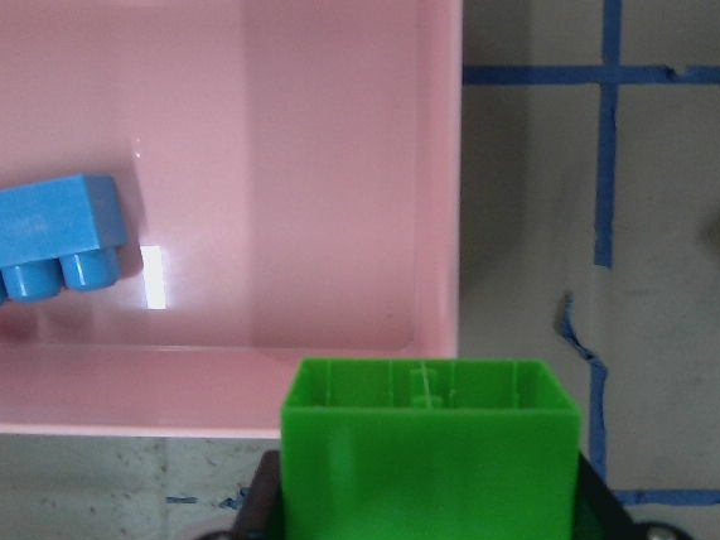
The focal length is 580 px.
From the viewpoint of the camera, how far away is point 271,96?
0.312m

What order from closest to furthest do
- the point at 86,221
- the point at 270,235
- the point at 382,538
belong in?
the point at 382,538 → the point at 86,221 → the point at 270,235

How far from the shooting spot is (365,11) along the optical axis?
0.305 metres

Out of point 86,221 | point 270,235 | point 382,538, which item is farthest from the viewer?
point 270,235

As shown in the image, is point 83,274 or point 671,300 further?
point 671,300

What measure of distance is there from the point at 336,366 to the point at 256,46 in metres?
0.219

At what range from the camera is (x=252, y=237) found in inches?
12.71

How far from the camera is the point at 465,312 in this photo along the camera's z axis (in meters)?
0.326

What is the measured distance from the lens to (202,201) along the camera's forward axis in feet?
1.055

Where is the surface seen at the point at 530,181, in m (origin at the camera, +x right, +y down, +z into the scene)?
(0.094, -0.049, 0.317)

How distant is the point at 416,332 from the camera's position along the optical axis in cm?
31.8

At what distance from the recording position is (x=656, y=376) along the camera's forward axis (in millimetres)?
328

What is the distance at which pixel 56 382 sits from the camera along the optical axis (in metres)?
0.282

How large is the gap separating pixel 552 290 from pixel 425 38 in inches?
5.99

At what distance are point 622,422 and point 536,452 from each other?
241 mm

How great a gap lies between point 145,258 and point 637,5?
0.984ft

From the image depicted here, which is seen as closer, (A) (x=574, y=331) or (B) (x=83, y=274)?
(B) (x=83, y=274)

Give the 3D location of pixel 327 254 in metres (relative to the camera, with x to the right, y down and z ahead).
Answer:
(-0.018, -0.009, 0.322)

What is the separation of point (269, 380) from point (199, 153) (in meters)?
0.129

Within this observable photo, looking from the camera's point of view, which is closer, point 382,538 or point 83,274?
point 382,538

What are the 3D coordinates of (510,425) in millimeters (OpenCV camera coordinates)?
(32, 33, 123)

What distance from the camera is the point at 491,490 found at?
126mm

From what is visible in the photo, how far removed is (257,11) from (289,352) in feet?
0.602
